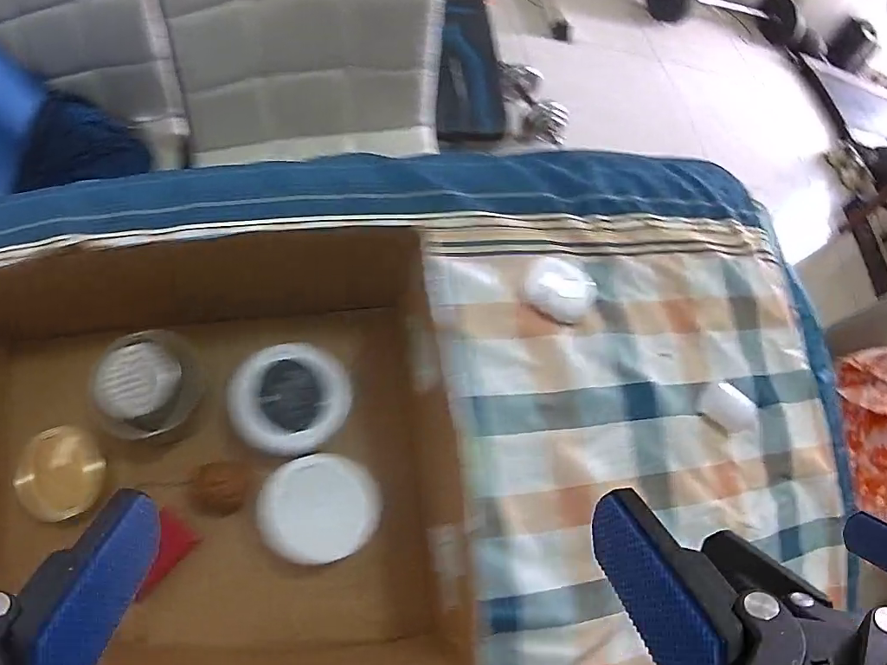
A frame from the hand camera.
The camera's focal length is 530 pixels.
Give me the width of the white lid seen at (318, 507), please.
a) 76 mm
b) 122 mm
a)

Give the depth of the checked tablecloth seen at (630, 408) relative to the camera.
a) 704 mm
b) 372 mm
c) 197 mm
b)

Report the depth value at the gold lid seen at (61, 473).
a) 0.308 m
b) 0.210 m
a)

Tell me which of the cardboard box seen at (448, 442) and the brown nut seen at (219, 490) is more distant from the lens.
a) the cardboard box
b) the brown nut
b)

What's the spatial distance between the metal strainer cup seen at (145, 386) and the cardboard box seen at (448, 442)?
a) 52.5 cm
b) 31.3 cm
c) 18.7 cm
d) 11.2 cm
c)

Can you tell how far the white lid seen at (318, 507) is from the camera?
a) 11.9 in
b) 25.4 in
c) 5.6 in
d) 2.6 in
a)

